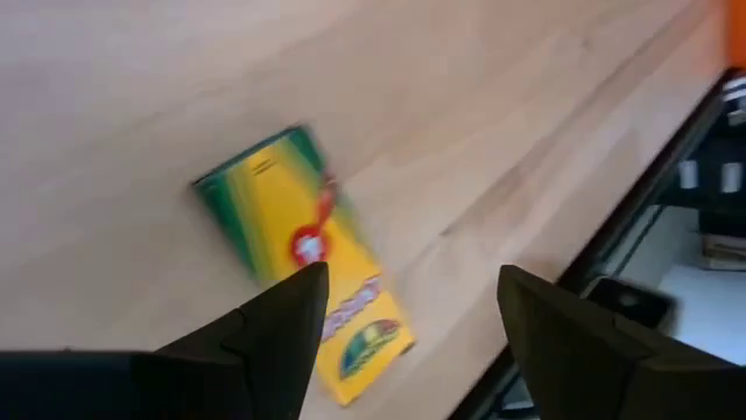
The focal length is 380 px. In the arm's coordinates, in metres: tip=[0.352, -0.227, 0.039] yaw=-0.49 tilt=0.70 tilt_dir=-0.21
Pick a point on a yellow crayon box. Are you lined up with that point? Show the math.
Yellow crayon box: at (275, 200)
Where the gripper would land if lowered vertically: (347, 255)
Gap right in the image ≈ -0.025 m
Gap up in the image ≈ 0.022 m
Image right, in the arm's axes = (cos(yaw), sin(yaw)) = (cos(-0.49), sin(-0.49)) = (0.882, -0.471)
Image up, in the arm's axes = (-sin(yaw), cos(yaw)) = (0.471, 0.882)
Move = gap right × image right + gap up × image up = -0.025 × (0.882, -0.471) + 0.022 × (0.471, 0.882) = (-0.012, 0.031) m
New position = tip + move = (0.352, -0.227) + (-0.012, 0.031) = (0.340, -0.196) m
Length of the move = √((-0.012)² + 0.031²) = 0.033 m
Lined up (within 0.02 m)? 0.033 ≥ 0.02, so no
